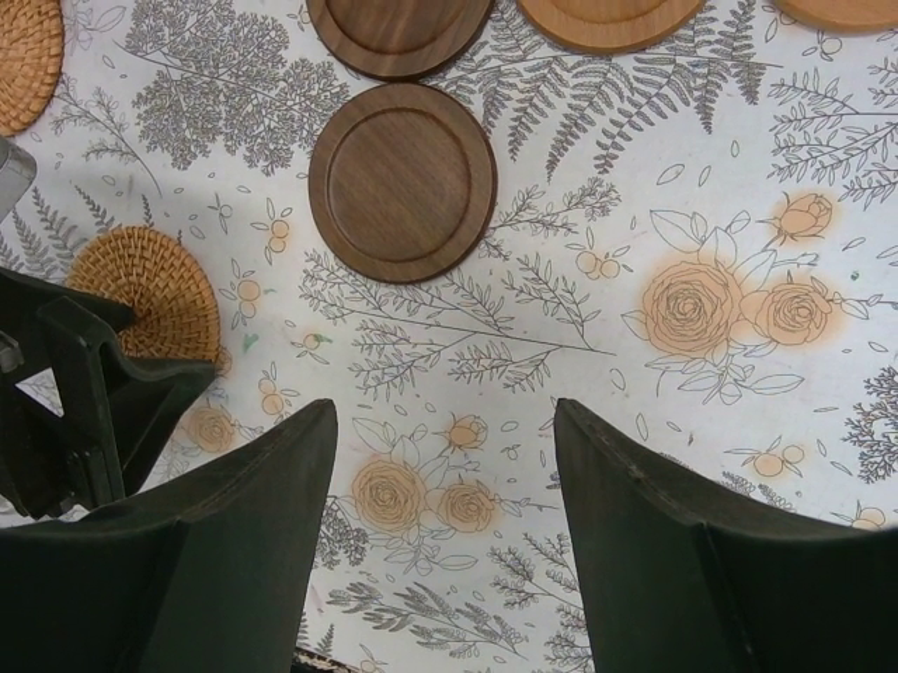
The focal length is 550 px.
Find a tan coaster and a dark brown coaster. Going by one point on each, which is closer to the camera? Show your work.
Tan coaster: at (599, 27), depth ≈ 22.2 cm
Dark brown coaster: at (403, 181), depth ≈ 25.1 cm
Depths: 22.2 < 25.1
Answer: tan coaster
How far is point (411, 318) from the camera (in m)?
0.27
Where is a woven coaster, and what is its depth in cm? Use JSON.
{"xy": [23, 34], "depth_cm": 28.6}
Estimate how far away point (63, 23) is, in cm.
28.5
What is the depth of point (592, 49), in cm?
22.5
